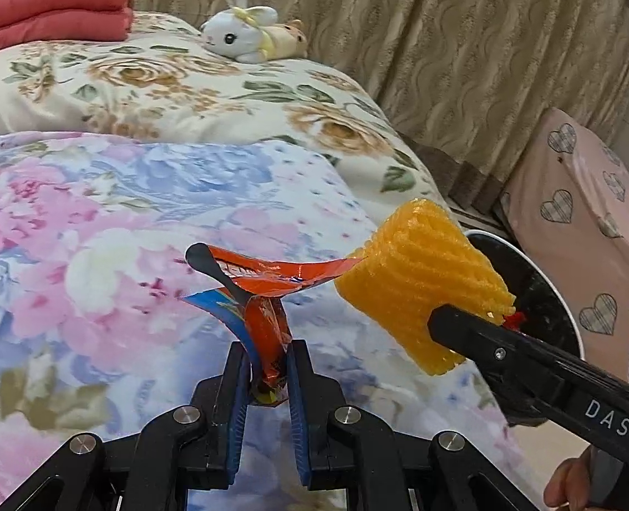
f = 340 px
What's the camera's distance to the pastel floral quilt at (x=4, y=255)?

17.1 cm

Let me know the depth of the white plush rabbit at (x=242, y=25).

63.4 cm

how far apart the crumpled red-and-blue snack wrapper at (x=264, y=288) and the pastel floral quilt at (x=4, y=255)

21.3 cm

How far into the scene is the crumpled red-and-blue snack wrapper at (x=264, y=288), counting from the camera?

11.3 cm

